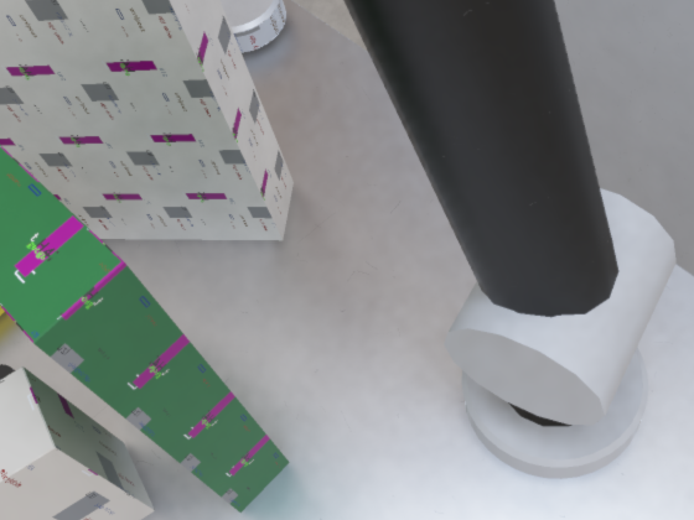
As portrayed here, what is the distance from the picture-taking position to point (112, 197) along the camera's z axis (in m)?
0.68

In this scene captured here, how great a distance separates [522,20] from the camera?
292 millimetres

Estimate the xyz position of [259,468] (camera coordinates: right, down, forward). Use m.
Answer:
(-0.062, 0.147, 0.573)

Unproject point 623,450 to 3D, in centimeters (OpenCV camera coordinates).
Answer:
(19.0, 13.1, 56.1)

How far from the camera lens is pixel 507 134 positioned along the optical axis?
0.32 meters

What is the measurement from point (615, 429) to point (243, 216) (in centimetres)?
33.4

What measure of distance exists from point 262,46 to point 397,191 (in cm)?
23.3

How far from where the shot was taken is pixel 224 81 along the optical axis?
57.0cm

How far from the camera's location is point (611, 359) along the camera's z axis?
0.43m

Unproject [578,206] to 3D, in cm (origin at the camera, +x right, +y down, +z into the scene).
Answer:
(10.4, -2.4, 36.9)

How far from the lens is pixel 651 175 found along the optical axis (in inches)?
39.36

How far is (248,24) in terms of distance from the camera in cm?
80.5

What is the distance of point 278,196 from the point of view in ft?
2.28

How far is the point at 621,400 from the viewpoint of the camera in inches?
21.65
